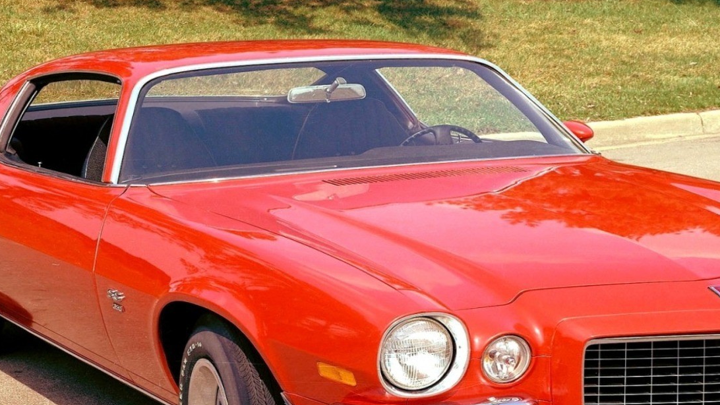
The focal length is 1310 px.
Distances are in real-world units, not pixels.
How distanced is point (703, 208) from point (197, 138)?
72.1 inches

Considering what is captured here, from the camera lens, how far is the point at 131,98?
4956 millimetres

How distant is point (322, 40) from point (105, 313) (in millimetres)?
1821

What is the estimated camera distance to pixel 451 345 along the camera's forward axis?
11.1ft

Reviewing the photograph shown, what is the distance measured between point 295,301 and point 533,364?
0.67m

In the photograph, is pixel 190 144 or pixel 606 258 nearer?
pixel 606 258

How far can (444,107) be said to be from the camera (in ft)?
45.1

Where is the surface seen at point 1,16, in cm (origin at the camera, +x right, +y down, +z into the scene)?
(-456, -237, 1720)

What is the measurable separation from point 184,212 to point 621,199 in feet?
4.80

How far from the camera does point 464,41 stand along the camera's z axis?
18477 millimetres

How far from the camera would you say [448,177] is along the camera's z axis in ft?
15.5

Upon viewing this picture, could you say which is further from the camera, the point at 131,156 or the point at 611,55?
the point at 611,55

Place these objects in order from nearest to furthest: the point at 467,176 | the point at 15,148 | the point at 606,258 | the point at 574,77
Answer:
the point at 606,258
the point at 467,176
the point at 15,148
the point at 574,77

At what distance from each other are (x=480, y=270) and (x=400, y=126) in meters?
1.62

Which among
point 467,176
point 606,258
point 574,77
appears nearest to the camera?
point 606,258

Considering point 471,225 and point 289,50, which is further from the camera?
point 289,50

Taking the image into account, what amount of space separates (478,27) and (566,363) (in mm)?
16283

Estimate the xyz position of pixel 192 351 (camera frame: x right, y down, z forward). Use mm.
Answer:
(-499, 446, 3951)

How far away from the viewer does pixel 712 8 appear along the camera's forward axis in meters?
21.6

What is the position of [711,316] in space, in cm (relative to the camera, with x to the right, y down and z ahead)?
(94, 31, 346)

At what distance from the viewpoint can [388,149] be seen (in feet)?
16.3

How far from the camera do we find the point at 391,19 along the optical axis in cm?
1928

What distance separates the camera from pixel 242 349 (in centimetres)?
376
